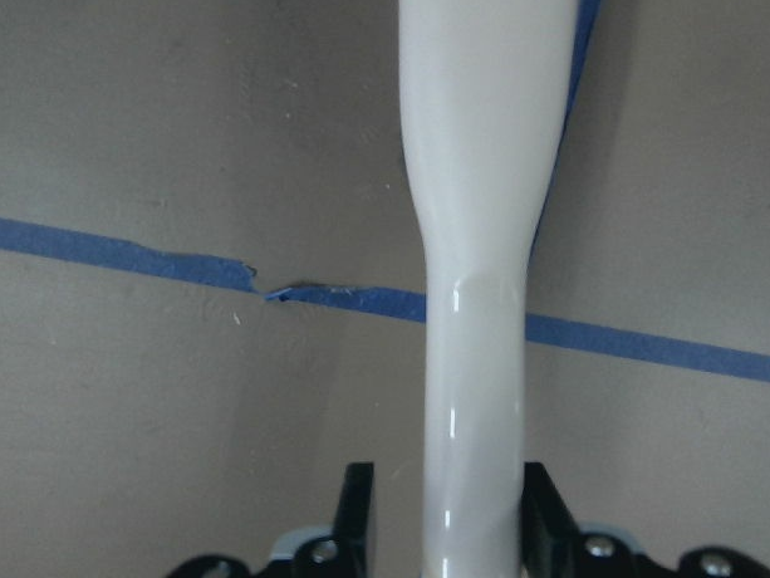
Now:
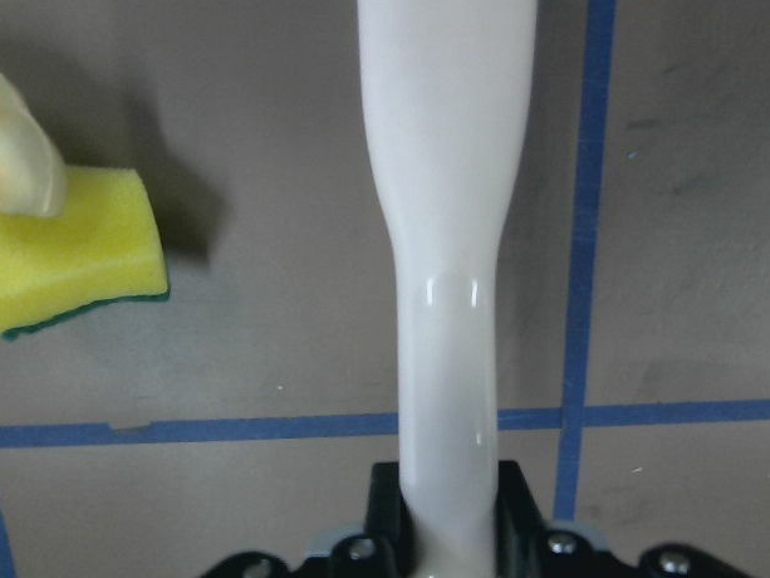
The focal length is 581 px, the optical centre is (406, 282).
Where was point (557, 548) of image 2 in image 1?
on the gripper
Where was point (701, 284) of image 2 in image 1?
out of view
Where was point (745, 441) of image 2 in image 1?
[14, 283]
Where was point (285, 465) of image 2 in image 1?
out of view
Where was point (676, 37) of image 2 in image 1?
out of view
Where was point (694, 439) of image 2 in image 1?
out of view
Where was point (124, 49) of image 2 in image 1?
out of view
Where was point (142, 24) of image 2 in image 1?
out of view
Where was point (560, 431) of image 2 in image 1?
out of view
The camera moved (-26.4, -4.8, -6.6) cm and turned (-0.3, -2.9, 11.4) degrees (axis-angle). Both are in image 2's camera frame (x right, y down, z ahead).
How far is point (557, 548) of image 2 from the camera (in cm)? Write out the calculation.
Match in image 1: it moves with the camera, so can't triangulate
Depth ≈ 11.2 cm
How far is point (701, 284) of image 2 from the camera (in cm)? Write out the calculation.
Match in image 1: out of view, so can't triangulate
Depth ≈ 23.5 cm
